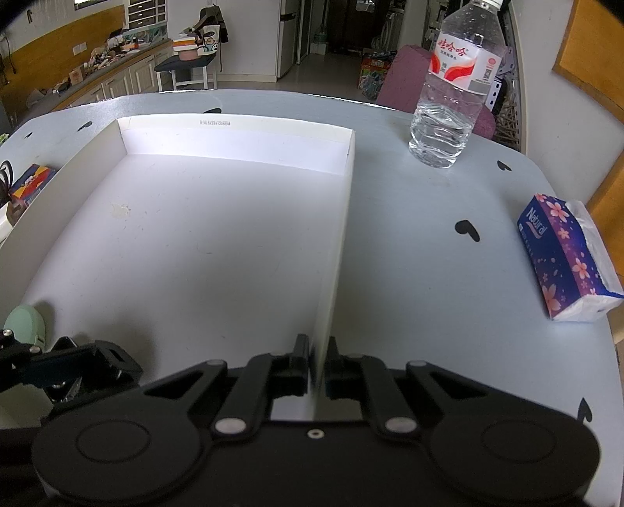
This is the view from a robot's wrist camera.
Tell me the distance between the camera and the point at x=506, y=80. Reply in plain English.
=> From the viewpoint of this photo, the point at x=506, y=80 is 46.5 centimeters away.
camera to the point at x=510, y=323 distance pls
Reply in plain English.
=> The point at x=510, y=323 lies at roughly 18.8 centimeters from the camera.
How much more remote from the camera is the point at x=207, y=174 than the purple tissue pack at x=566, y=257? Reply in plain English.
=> Seen from the camera, the point at x=207, y=174 lies further off than the purple tissue pack at x=566, y=257 by about 7.5 centimeters.
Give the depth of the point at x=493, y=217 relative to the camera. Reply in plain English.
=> Along the camera's viewing axis, the point at x=493, y=217 is 25.8 centimeters out.
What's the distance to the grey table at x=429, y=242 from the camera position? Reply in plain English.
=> The range from the camera to the grey table at x=429, y=242 is 22.7 centimeters.
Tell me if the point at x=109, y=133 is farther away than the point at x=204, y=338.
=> Yes.
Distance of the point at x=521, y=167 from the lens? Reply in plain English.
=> The distance between the camera and the point at x=521, y=167 comes out to 34.1 centimeters.
